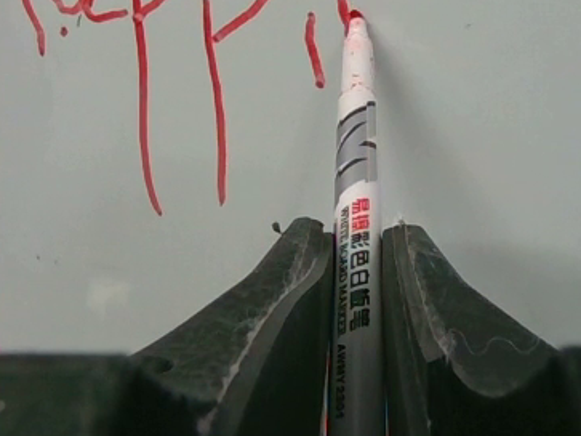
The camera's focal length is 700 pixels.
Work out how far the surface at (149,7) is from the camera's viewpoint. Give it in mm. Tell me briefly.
About 212 mm from the camera.

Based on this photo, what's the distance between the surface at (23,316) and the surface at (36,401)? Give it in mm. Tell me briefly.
Roughly 269 mm.

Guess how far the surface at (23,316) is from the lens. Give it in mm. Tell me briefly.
Roughly 285 mm.

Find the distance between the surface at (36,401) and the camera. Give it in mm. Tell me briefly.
33 mm or so.

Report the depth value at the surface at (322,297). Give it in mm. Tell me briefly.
111 mm.

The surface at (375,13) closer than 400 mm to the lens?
Yep

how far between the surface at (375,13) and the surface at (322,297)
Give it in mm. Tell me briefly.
About 104 mm.

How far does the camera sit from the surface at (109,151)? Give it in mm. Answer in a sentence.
It's about 238 mm away.

